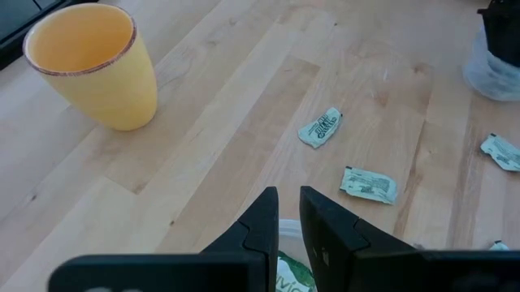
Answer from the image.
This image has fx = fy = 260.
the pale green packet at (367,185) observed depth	10.3 inches
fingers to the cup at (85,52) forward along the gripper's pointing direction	6.5 inches
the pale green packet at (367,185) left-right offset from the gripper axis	right: 3.7 inches
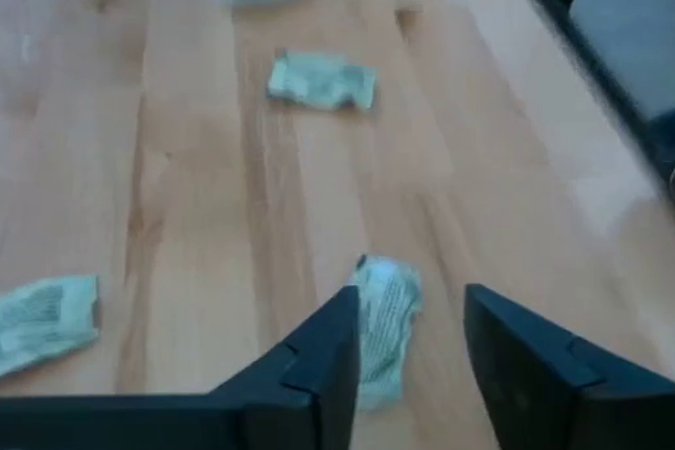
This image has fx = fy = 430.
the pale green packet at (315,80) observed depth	8.3 inches
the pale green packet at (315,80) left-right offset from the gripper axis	left: 1.5 inches
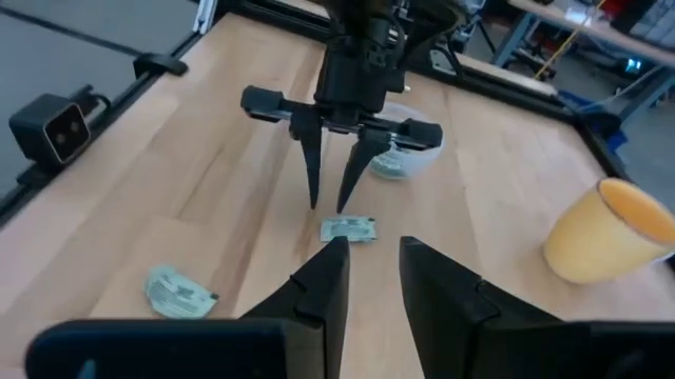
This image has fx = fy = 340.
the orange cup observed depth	12.8 inches
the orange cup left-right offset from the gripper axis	right: 9.9 inches
